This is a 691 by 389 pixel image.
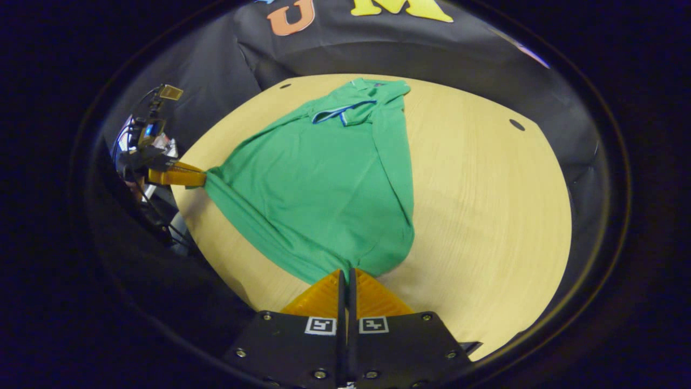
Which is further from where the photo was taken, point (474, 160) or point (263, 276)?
point (474, 160)

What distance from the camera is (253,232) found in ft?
0.66

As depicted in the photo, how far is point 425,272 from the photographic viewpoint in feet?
0.48

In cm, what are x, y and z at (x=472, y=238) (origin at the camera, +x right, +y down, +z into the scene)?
(14.3, 5.0, 15.3)

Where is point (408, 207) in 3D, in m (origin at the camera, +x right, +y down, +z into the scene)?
(0.070, 0.011, 0.184)

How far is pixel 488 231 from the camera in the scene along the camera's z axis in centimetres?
15.1

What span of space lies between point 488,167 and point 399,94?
0.923 ft

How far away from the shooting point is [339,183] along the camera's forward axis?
220 mm

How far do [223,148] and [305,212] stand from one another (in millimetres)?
348

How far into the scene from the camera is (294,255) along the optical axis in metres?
0.17

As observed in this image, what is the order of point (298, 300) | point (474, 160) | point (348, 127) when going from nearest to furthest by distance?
1. point (298, 300)
2. point (474, 160)
3. point (348, 127)

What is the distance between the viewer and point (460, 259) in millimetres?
144

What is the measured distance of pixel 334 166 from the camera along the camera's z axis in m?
0.24

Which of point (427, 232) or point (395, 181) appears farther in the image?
point (395, 181)

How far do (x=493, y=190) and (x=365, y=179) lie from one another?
0.19 metres

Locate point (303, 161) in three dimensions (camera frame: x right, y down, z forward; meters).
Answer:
(-0.065, -0.065, 0.253)

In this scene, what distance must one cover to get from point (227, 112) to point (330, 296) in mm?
1112

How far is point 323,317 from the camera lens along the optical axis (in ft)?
0.21

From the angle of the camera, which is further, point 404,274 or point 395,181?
point 395,181

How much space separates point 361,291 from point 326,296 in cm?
2.5

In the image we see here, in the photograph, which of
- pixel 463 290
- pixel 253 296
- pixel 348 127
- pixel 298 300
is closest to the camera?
pixel 298 300

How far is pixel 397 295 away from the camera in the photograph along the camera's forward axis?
13.9cm

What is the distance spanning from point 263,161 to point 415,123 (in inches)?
11.27
